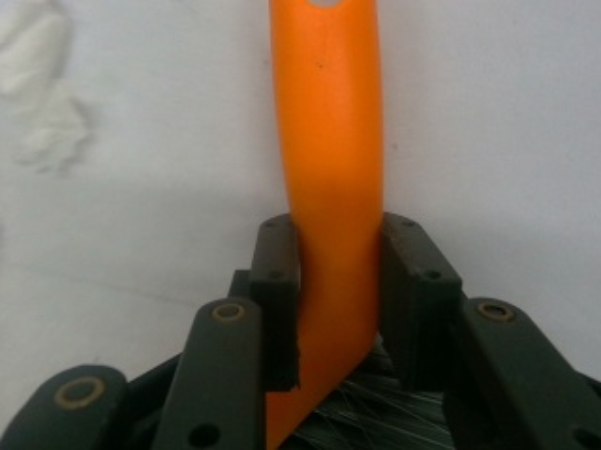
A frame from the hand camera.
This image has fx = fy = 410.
**Could you estimate how far point x=301, y=182 is from the camera? No need to be exact.**
9 cm

**Could you estimate how far point x=325, y=120 is from the camera? No need to be exact.**
8 cm

**Could you estimate how far point x=483, y=321 is from the camera? No need to be exact.**
7 cm

